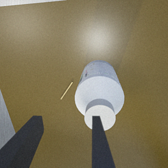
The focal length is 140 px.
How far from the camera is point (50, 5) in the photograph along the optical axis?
21.6 centimetres

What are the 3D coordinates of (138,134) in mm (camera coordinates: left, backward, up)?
(-116, -291, -109)

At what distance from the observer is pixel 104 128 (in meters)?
0.137

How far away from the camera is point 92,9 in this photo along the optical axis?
0.696 ft

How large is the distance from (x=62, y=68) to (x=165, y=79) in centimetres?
18.6

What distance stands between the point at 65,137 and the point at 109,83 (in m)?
0.207

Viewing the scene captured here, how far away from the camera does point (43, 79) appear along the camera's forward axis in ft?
0.863

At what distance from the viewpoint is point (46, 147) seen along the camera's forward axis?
0.325 meters

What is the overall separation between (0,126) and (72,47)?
23.5 cm

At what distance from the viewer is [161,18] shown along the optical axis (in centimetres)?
20.7

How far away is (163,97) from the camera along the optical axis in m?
0.254

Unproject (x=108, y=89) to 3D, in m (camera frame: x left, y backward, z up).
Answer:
(-0.026, -0.149, -0.006)

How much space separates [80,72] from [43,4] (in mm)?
120

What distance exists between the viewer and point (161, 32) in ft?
0.702

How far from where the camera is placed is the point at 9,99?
0.286 m

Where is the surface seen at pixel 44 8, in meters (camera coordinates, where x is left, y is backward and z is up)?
(0.061, -0.219, 0.116)

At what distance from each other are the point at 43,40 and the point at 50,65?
0.043m
